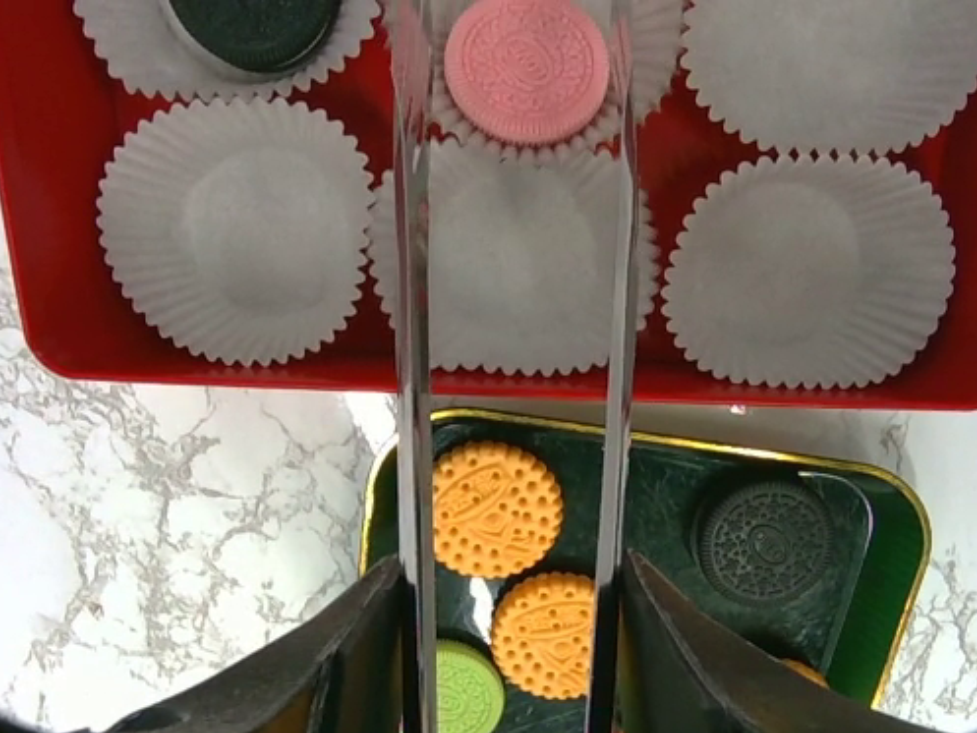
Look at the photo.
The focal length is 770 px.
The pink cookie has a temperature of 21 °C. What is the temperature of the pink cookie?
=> The pink cookie's temperature is 21 °C.
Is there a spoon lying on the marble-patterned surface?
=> No, there is no spoon on the marble-patterned surface.
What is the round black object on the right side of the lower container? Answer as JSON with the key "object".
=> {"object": "sandwich cookie"}
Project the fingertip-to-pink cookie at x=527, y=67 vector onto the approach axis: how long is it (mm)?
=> ~132 millimetres.
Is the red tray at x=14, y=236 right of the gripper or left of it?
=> Left.
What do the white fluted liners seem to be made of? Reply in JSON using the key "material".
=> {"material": "paper"}
